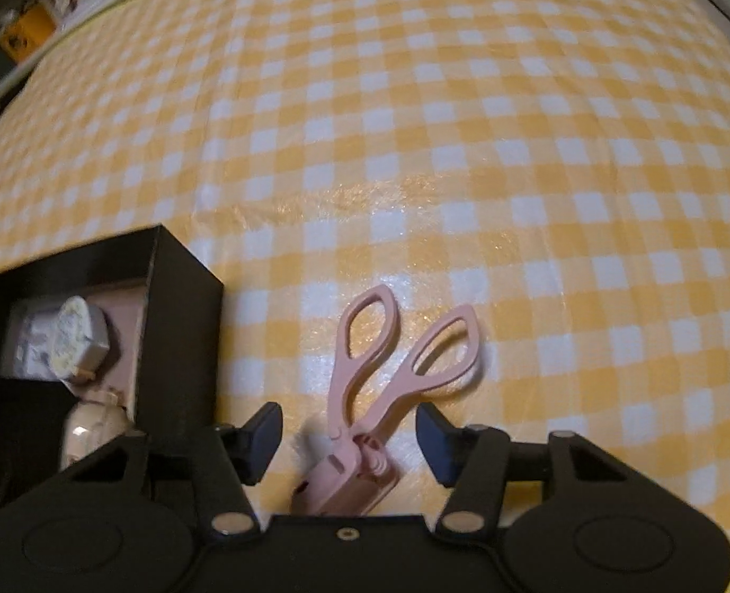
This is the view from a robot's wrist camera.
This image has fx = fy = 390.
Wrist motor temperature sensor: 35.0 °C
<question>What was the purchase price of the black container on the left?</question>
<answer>The price cannot be determined from the photograph.</answer>
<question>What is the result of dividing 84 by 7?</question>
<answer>The result is 12.</answer>
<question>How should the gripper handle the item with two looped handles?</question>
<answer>It should grasp the item gently and avoid forcing its hinged parts.</answer>
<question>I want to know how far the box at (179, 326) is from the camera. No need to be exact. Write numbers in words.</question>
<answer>Seventeen centimetres.</answer>
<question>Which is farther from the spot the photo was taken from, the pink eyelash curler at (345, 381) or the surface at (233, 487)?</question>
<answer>The pink eyelash curler at (345, 381).</answer>
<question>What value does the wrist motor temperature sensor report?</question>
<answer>35.0 °C</answer>
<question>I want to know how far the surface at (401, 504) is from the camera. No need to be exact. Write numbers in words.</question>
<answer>Sixteen centimetres.</answer>
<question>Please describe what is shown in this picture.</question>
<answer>A pink tool with two looped handles lies on a yellow and white checkered cloth between the dark jaws of a gripper, beside a black compartmented box holding small items.</answer>
